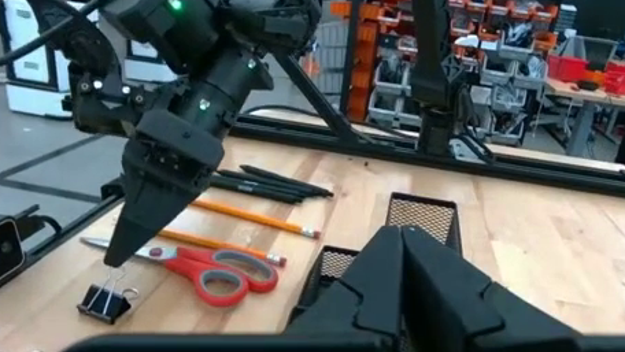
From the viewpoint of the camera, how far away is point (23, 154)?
2.796 m

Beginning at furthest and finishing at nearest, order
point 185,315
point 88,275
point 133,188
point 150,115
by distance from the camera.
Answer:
point 88,275
point 185,315
point 133,188
point 150,115

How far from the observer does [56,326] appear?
0.340m

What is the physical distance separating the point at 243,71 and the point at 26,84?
11.859 ft

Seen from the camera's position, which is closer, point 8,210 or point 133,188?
point 133,188

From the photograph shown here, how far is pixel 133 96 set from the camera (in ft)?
1.181

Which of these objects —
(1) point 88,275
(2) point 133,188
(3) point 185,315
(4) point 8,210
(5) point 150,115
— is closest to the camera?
(5) point 150,115

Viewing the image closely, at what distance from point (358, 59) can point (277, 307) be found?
7.845ft

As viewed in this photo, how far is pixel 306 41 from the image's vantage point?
1.325ft

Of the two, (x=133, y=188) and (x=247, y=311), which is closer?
(x=133, y=188)

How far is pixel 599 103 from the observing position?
77.85 inches

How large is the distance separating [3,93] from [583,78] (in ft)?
14.137

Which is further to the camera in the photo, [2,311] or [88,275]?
[88,275]

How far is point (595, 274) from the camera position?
451 mm

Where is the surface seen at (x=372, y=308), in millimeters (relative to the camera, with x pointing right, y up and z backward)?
(9, -19, -64)

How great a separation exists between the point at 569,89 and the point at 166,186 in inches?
88.25

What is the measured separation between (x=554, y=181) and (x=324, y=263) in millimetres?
471

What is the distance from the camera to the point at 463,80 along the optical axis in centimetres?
66.4

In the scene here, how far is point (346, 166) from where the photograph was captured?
2.229ft

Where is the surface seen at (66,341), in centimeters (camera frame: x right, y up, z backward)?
(-17.1, -11.6, -32.7)

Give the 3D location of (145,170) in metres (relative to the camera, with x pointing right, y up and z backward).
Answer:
(-0.115, 0.004, -0.320)

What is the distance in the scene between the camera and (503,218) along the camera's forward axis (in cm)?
55.9

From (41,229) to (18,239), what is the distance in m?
0.077
